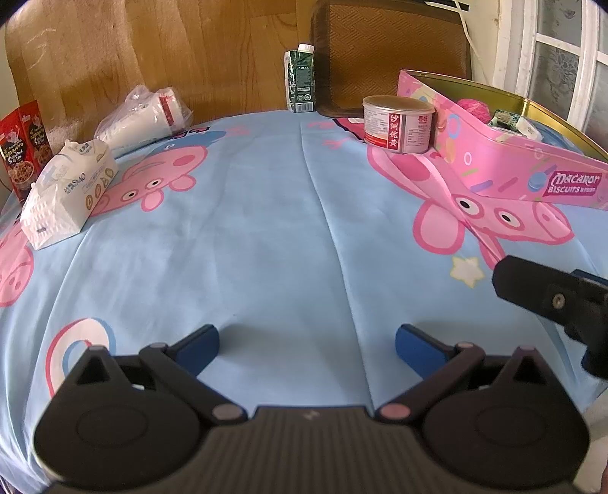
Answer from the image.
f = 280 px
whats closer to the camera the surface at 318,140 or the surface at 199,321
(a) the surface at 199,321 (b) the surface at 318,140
a

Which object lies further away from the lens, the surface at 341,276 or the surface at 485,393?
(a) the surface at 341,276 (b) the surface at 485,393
a

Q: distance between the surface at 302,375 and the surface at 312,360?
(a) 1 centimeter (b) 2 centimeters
a

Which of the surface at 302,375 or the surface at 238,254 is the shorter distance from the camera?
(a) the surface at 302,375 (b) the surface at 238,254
a

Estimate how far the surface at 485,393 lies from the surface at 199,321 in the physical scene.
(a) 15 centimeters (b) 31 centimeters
a

